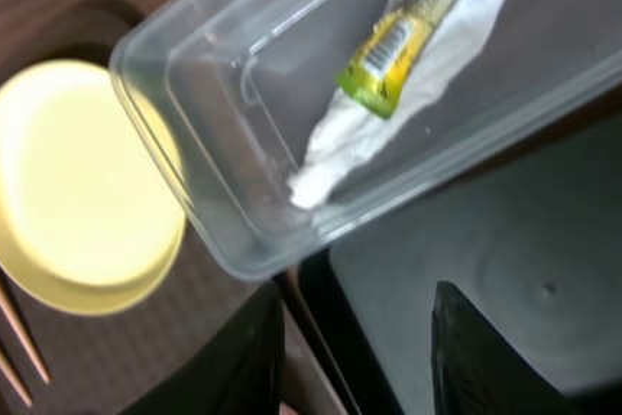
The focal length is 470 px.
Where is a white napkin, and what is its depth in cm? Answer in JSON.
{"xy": [350, 135], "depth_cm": 28.7}
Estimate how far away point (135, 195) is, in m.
0.34
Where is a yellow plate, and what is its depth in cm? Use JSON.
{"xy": [81, 217], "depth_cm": 35.9}
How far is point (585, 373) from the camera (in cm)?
29.4
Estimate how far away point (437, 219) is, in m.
0.30
